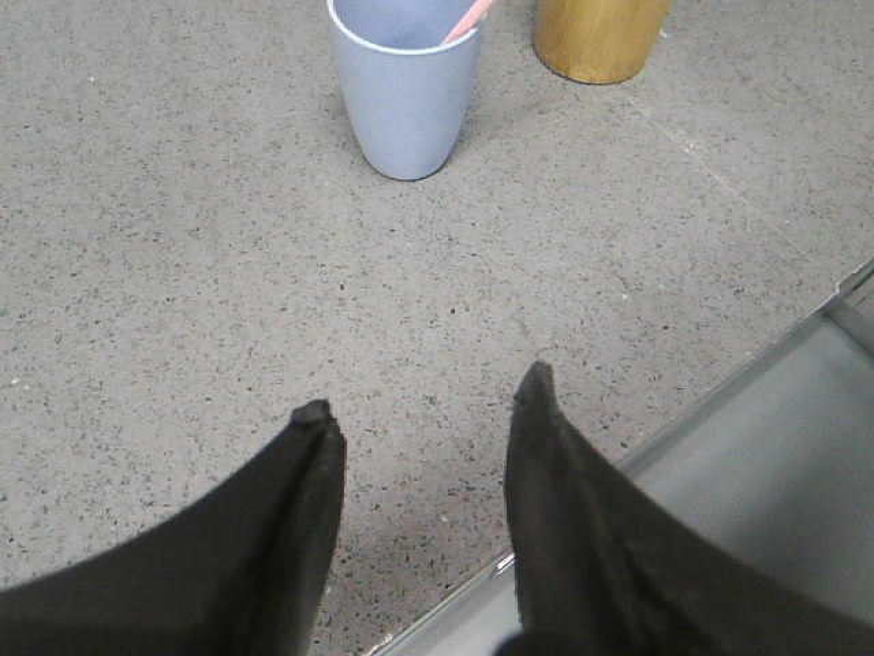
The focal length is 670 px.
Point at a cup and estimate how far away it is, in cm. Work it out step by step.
Location: (407, 85)
Edge pixels: (343, 90), (471, 90)
Span in the image = 471 - 343 = 128 px
True span ≈ 6.7 cm
Depth = focal length · true span / span in the image = 670 · 6.7 / 128 = 35.1 cm
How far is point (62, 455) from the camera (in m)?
0.313
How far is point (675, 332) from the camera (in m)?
0.361
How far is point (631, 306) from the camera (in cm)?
36.8
